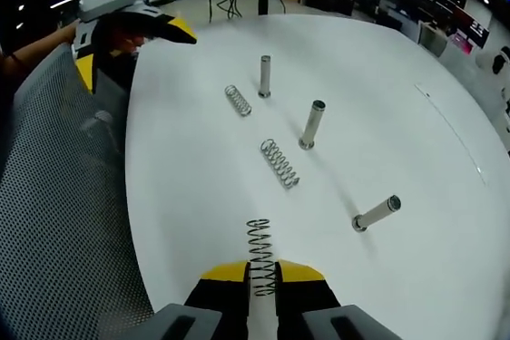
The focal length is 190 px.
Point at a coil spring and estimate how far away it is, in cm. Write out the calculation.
Pixel: (261, 255)
Edges: (250, 258), (272, 256)
Size in pixels = sqrt((272 - 250)**2 + (258 - 256)**2) = 22 px
True size ~ 1.8 cm
Depth = focal length * true size / size in pixels = 190 * 1.8 / 22 = 15.5 cm
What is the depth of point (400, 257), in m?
0.142
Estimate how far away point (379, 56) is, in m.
0.344
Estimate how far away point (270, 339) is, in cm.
11.7
